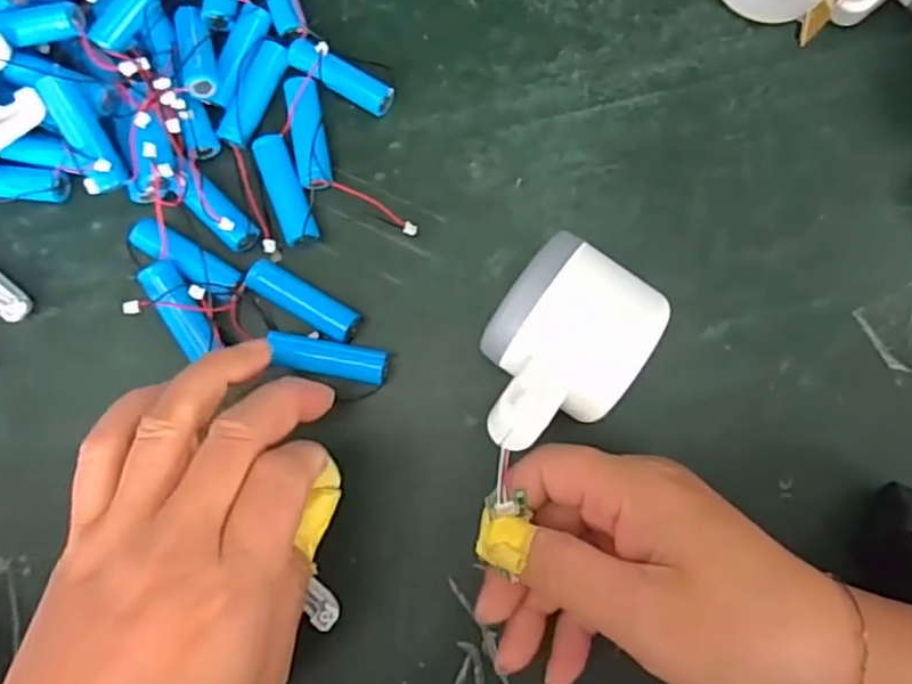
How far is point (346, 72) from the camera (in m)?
0.31
